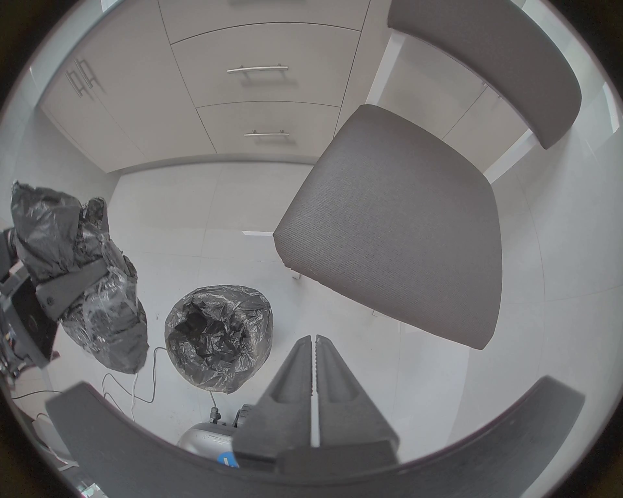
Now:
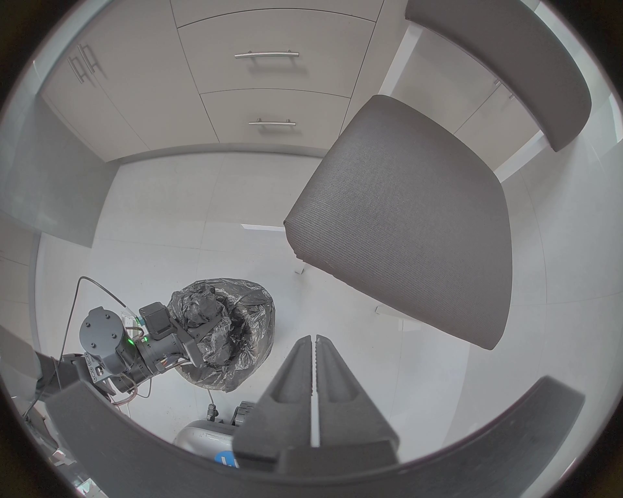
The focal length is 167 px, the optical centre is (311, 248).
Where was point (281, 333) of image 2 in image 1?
[279, 336]
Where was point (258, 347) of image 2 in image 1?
[256, 350]
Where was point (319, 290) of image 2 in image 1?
[316, 295]
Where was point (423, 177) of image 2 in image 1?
[406, 185]
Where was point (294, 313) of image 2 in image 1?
[293, 317]
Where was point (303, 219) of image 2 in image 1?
[289, 232]
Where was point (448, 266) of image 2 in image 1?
[429, 270]
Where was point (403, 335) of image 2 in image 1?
[401, 336]
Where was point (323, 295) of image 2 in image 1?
[321, 299]
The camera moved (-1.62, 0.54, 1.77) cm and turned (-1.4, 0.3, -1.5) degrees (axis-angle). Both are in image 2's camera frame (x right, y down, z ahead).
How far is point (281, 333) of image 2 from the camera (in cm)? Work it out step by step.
Same point in image 1: (279, 336)
Lens distortion: too large to triangulate
Depth by eye ≈ 53.4 cm
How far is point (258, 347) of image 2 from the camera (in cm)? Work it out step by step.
Same point in image 1: (256, 350)
Lens distortion: too large to triangulate
Depth by eye ≈ 29.3 cm
